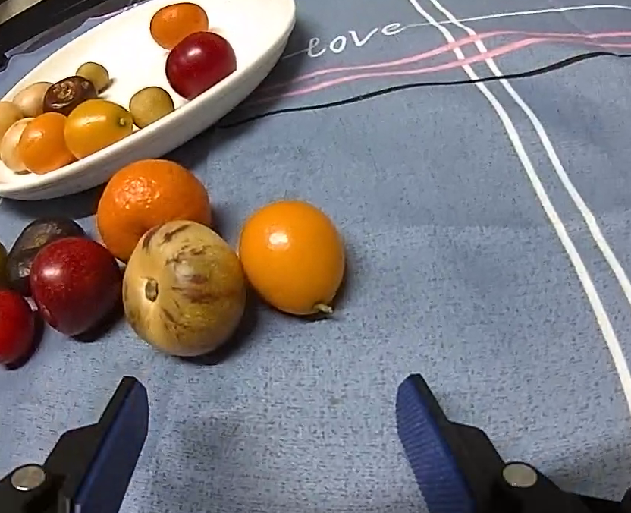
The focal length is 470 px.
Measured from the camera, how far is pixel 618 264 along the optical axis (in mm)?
139

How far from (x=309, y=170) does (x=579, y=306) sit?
0.124 meters

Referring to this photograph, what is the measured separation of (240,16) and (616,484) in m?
0.359

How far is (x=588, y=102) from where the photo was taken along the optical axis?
0.189 m

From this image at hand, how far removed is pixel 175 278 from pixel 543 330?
116mm

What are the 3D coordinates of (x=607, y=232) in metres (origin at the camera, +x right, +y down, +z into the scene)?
(0.108, -0.009, 0.149)

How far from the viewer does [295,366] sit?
14.6 cm

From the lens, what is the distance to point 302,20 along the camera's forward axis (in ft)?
1.024

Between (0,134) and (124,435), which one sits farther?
(0,134)

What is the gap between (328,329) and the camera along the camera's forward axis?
0.498ft

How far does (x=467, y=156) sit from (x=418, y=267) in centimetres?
6.1

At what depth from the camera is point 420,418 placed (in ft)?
0.330

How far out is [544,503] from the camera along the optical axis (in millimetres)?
66

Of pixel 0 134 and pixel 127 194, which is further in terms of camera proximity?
pixel 0 134

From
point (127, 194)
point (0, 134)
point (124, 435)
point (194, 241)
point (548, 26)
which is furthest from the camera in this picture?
point (0, 134)

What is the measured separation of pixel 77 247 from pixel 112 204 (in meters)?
0.021

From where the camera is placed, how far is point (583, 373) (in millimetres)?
120

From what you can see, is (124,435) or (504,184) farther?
(504,184)

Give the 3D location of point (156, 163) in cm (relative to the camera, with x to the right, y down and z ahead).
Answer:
(-6.1, -3.6, 17.0)

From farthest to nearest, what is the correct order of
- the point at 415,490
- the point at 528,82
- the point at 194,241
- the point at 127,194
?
the point at 528,82 > the point at 127,194 > the point at 194,241 > the point at 415,490

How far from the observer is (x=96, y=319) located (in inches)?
6.44

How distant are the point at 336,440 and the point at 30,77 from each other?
38.7 cm

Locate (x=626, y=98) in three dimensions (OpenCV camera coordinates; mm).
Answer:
(155, -78, 184)
